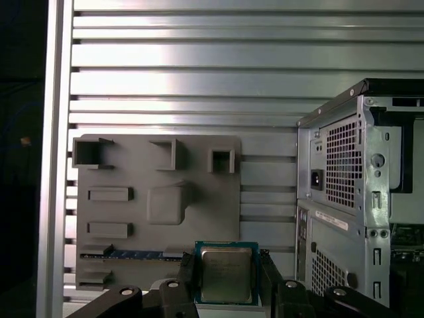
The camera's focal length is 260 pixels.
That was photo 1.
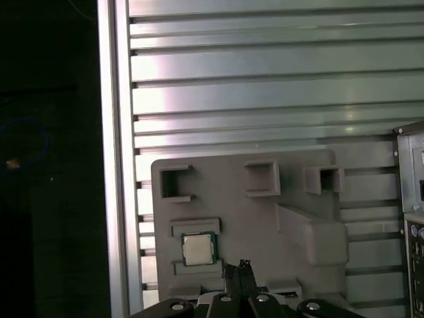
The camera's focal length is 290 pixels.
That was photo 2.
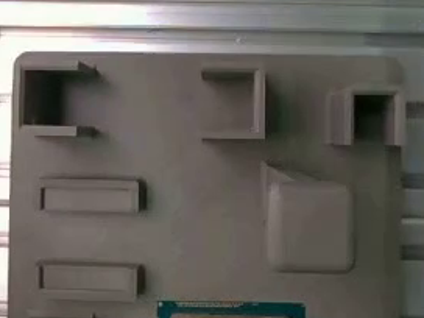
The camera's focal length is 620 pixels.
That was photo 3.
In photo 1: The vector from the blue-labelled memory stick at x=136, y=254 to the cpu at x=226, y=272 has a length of 8.8 inches.
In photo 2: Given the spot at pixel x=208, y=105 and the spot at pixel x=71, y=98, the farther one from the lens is the spot at pixel x=71, y=98.
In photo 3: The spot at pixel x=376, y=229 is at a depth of 13.6 inches.
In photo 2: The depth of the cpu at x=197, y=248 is 12.7 inches.
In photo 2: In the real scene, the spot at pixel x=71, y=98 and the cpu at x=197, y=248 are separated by 43.7 inches, point to point.
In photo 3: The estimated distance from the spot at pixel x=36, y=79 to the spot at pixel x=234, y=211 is 5.1 inches.
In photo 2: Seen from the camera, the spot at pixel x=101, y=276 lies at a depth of 46.1 inches.
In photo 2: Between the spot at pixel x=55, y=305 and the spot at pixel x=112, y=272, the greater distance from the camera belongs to the spot at pixel x=55, y=305.
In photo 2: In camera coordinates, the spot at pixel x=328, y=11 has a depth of 14.0 inches.
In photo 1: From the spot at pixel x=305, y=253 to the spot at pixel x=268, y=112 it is 7.1 inches.
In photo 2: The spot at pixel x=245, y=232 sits 13.2 inches from the camera.
